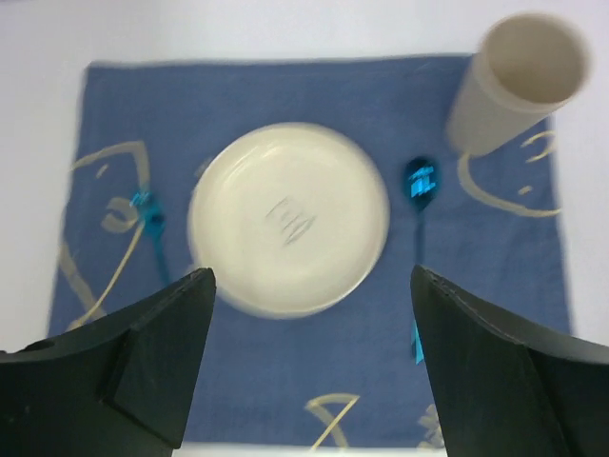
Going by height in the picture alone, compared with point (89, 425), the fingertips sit higher.
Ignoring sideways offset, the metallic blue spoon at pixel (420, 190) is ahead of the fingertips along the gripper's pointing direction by 198mm.
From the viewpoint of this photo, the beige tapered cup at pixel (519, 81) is 351mm away.
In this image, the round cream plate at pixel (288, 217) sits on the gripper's left.
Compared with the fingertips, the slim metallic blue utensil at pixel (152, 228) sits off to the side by 173mm left.
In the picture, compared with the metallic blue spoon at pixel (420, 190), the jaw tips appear lower.
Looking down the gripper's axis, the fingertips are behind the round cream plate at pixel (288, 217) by 184mm.
